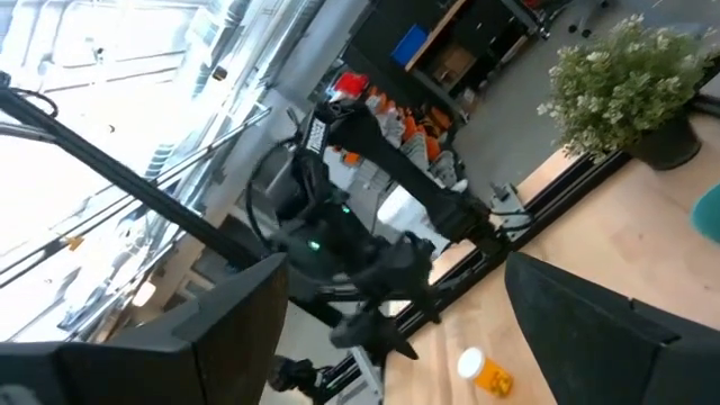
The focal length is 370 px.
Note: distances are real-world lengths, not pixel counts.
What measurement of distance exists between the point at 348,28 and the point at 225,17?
1.668 m

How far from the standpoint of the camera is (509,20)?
390.0cm

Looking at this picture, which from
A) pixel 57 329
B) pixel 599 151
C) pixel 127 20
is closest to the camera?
pixel 599 151

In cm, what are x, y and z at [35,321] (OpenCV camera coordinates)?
(-365.5, 130.5, 403.4)

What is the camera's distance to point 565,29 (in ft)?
11.424

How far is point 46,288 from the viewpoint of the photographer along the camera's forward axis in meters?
3.942

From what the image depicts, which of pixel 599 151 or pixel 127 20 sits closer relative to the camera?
pixel 599 151

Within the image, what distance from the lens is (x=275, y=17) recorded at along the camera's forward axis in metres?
4.302

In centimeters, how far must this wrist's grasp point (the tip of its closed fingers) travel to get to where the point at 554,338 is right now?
4.5

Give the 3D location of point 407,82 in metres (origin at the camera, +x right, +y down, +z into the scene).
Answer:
(0.580, -1.516, 4.498)

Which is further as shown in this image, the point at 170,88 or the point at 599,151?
the point at 170,88

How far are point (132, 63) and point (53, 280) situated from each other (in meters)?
2.600

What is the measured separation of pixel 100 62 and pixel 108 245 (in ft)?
8.045

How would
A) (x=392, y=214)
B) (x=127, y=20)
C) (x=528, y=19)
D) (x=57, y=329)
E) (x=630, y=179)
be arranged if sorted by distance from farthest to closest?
(x=57, y=329) > (x=528, y=19) > (x=127, y=20) > (x=392, y=214) > (x=630, y=179)

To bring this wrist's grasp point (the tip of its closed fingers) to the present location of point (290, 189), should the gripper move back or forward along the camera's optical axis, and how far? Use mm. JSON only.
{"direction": "forward", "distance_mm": 315}

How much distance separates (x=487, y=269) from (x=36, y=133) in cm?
88.2

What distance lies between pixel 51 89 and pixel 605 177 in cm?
363.5

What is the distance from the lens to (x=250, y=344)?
0.078 meters

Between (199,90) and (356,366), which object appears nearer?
(356,366)

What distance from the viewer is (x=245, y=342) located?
0.250 feet

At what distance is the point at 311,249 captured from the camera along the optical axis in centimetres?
36.7

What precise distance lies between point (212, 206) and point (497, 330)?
5259mm

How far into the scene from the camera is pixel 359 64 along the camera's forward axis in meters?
4.589

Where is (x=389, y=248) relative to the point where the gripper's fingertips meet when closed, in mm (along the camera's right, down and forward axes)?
(23, 32, 316)

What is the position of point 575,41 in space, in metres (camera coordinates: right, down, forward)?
(1.878, -1.435, 3.148)

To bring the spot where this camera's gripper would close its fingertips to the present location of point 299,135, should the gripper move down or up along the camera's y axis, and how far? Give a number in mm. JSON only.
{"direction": "up", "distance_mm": 117}

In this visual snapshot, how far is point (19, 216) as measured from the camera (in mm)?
3075
